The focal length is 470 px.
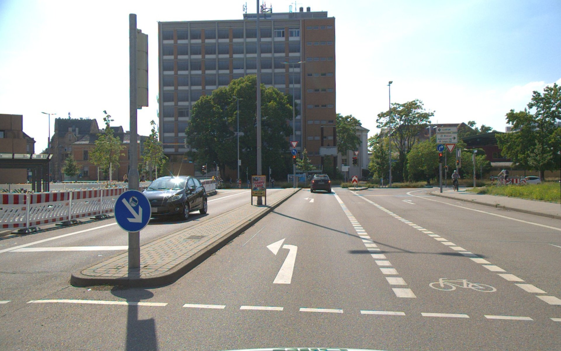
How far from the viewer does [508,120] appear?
255 ft

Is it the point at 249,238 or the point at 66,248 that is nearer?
the point at 66,248

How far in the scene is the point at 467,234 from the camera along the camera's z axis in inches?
486

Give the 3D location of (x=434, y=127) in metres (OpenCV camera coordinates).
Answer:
(12.37, -3.59, 39.09)

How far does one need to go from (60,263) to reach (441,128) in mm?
35291

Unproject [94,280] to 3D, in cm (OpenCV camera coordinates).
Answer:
(-256, 137, 634)

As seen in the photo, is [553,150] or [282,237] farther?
[553,150]

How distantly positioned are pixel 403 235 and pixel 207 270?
6340mm

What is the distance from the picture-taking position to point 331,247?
9.97m

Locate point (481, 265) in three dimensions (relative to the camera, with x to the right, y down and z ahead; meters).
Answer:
(3.34, 1.51, 8.05)

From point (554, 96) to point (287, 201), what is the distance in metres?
66.3

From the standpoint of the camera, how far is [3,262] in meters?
8.63

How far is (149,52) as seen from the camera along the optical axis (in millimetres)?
7258

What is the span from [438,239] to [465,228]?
292 centimetres

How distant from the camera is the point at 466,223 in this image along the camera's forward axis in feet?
50.2

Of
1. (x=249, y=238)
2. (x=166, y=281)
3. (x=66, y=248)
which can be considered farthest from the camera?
(x=249, y=238)

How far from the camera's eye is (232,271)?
7365 mm

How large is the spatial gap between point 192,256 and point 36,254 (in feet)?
11.8

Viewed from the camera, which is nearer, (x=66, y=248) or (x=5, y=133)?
(x=66, y=248)

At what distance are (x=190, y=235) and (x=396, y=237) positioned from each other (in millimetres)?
4946

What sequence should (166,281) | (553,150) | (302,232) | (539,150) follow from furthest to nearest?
(553,150) > (539,150) > (302,232) > (166,281)

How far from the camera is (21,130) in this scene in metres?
47.6

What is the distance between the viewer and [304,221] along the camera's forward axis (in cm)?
1522
